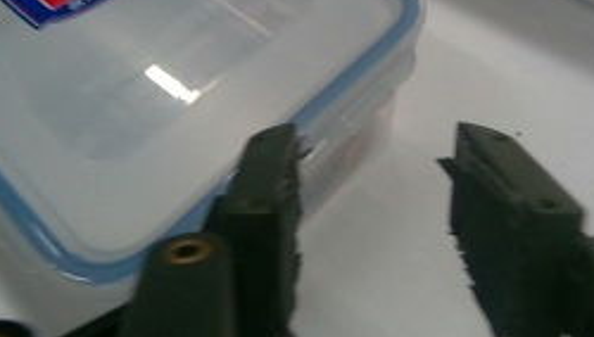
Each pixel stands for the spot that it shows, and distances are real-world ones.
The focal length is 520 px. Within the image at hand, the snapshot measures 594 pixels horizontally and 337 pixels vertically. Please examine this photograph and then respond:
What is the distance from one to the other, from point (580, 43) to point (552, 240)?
0.179 m

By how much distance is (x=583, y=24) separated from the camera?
219 millimetres

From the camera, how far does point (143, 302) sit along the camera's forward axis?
0.058 metres

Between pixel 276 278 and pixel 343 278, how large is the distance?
0.354 feet

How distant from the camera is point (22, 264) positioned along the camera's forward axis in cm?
19.1

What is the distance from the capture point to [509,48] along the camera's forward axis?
8.54 inches

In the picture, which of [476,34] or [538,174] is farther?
[476,34]

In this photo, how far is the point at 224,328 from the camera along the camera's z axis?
2.10 inches

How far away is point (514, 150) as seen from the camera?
0.090 metres

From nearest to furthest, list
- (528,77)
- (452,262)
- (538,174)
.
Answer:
1. (538,174)
2. (452,262)
3. (528,77)

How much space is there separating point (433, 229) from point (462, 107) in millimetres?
55

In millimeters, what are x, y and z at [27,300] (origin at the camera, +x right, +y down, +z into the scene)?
(-91, 44, 184)

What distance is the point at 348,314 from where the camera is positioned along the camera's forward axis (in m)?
0.169

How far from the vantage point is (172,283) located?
61 mm

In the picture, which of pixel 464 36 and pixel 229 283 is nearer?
pixel 229 283

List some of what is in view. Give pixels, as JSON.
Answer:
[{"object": "container", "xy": [100, 53]}]

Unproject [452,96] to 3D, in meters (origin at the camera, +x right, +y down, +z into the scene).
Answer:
(0.064, -0.030, 0.207)

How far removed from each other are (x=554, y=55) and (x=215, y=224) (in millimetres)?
195
